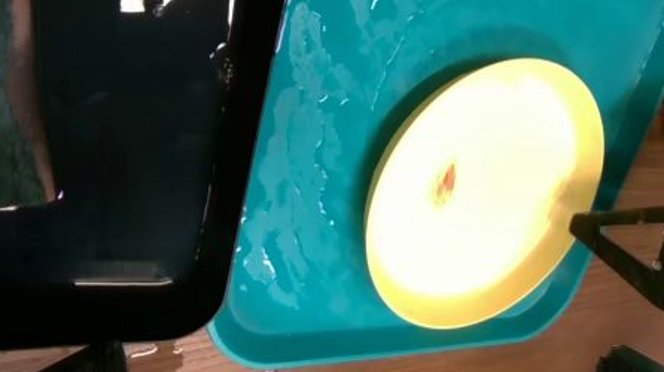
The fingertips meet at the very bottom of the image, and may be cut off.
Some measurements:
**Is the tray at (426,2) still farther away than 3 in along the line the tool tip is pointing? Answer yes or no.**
yes

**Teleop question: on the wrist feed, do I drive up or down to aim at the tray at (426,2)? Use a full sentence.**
To line up on the tray at (426,2), the camera view shows the gripper should go up.

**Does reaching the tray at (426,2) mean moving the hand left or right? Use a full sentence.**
From the hand's current position, the tray at (426,2) is to the right.

